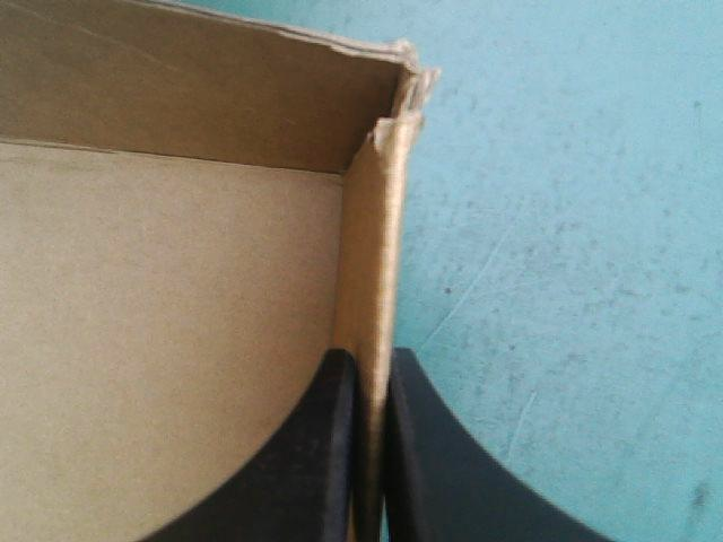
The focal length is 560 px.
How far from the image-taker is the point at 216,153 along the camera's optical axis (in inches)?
6.62

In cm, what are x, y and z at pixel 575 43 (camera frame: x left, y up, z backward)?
(-7.5, 7.1, -19.7)

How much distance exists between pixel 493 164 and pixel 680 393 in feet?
0.343

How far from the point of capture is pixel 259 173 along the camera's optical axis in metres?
0.176

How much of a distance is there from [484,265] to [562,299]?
30 mm

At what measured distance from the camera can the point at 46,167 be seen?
0.555 ft

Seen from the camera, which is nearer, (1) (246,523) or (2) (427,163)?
(1) (246,523)

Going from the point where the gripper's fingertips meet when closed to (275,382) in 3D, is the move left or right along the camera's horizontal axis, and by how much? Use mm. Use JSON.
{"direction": "left", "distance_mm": 28}

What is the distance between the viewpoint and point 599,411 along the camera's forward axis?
0.197m

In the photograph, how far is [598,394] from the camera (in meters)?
0.197

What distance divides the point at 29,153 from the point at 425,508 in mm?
159

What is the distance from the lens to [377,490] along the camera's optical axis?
100mm

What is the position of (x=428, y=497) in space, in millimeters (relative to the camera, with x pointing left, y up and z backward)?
(-8, -31, -68)

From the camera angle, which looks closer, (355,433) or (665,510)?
(355,433)

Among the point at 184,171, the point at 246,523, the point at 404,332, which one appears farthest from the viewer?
the point at 404,332

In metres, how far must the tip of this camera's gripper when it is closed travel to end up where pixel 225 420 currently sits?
0.073

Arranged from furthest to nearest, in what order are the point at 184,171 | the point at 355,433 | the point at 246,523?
the point at 184,171
the point at 355,433
the point at 246,523

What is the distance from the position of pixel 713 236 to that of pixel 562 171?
0.193 ft

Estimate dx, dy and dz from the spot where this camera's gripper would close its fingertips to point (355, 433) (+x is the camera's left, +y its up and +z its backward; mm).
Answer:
(2, -1, 23)

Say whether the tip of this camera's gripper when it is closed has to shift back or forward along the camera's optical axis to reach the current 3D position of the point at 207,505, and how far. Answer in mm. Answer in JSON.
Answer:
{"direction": "back", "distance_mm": 56}

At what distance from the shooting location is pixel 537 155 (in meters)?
0.197

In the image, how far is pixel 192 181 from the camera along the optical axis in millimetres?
173

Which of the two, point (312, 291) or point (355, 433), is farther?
point (312, 291)

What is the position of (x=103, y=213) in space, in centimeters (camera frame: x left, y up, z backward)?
(7.8, 0.9, -17.1)

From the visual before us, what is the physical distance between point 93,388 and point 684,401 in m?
0.198

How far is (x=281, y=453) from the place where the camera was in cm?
8.0

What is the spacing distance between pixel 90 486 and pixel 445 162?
0.508ft
